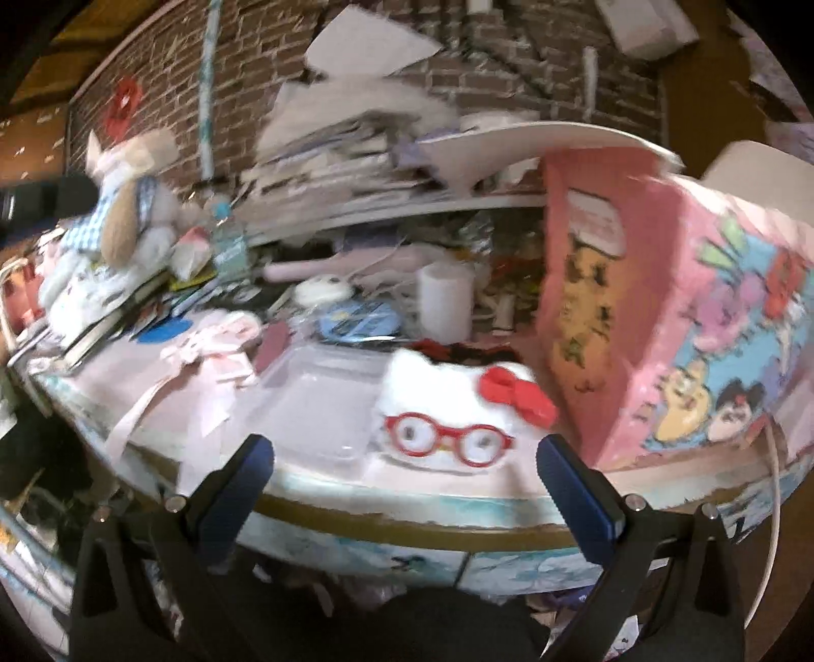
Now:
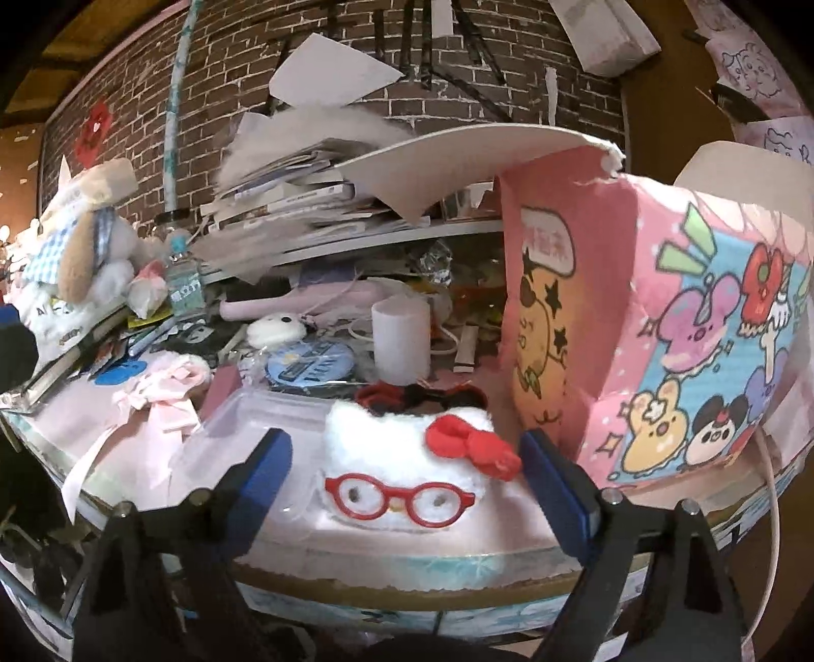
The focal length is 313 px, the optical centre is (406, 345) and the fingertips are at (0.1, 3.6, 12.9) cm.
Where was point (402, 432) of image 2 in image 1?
[457, 378]
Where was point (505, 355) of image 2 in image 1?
[542, 324]
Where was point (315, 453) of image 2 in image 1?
[369, 401]
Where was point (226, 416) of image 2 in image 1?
[281, 368]
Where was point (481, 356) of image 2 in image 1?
[517, 323]
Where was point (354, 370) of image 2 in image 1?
[401, 329]
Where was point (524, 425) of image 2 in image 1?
[563, 393]
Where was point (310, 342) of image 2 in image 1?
[358, 302]
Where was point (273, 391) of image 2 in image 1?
[327, 345]
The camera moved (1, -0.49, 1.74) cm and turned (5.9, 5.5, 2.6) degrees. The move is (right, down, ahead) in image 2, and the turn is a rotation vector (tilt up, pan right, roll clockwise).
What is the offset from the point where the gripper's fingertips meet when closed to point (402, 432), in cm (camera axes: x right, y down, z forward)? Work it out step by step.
Match in image 1: (457, 378)
Lens distortion: small
Without the rotation = (457, 378) rotated by (-5.9, -5.5, -2.6) degrees = (429, 409)
Shift in x = 429 − 402 = 27 px
Pixels from centre = 429 − 406 = 23 px
Depth = (focal length × move right − pixels from centre × move ahead) / shift = (313 × 1 − 23 × 1.74) / 27 = (313 − 40.02) / 27 = 272.98 / 27 = 10.1 cm
Right of the camera = (x − centre x) × depth / focal length = (402 − 406) × 10.1 / 313 = -0.1 cm
Down from the camera = (y − centre y) × depth / focal length = (432 − 345) × 10.1 / 313 = 2.8 cm
From the fingertips = (right, down, depth) − fingertips = (-0.1, 2.8, 10.1) − (0.1, 3.6, 12.9) = (-0.2, -0.8, -2.8) cm
If I closed now, would that point be between the fingertips? maybe
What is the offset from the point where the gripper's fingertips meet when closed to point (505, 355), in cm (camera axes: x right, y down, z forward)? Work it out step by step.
Match in image 1: (542, 324)
Lens distortion: small
Without the rotation = (542, 324) rotated by (-5.9, -5.5, -2.6) degrees = (507, 351)
Shift in y = 351 − 355 = -4 px, too small to triangulate
Depth ≈ 21.2 cm
Right of the camera ≈ 7.0 cm
Down from the camera ≈ 0.7 cm
From the fingertips = (right, down, depth) − fingertips = (7.0, 0.7, 21.2) − (0.1, 3.6, 12.9) = (6.9, -2.9, 8.3) cm
If I closed now, would that point be between the fingertips? no
